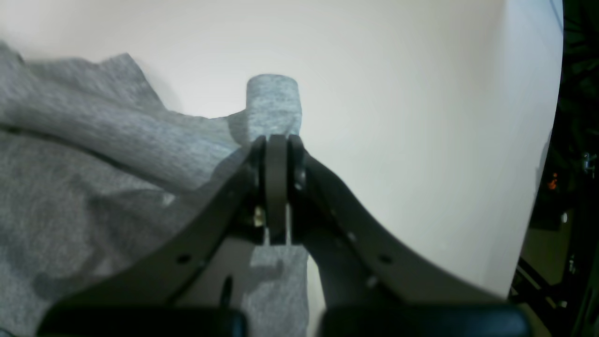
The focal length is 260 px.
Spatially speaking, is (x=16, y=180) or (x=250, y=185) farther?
(x=16, y=180)

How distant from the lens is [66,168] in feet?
0.519

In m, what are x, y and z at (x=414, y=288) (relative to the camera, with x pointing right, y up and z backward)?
(0.022, -0.023, -0.049)

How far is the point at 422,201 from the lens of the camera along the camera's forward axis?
303 mm

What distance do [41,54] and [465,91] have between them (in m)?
0.421

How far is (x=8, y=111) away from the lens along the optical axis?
139 mm

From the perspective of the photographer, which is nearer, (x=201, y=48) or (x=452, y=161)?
(x=201, y=48)

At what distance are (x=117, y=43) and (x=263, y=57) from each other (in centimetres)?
10.6

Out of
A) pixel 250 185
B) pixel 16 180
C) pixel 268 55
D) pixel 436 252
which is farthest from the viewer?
pixel 436 252

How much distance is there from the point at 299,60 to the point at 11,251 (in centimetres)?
24.3

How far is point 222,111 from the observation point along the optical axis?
0.208 m

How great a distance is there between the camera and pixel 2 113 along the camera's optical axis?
14.0 centimetres

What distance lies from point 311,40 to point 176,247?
23.1 centimetres

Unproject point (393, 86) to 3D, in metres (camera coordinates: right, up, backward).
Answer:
(0.104, 0.091, -0.283)

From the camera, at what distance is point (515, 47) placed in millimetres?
378

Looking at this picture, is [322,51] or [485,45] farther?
[485,45]

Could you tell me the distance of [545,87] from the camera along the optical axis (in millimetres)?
416

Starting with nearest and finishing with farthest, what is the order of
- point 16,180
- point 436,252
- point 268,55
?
point 16,180
point 268,55
point 436,252

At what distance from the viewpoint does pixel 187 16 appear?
0.645 feet

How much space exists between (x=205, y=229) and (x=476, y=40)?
16.69 inches

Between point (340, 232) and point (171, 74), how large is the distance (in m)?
0.188

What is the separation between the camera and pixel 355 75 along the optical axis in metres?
0.262

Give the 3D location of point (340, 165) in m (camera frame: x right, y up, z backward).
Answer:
(0.041, 0.003, -0.256)
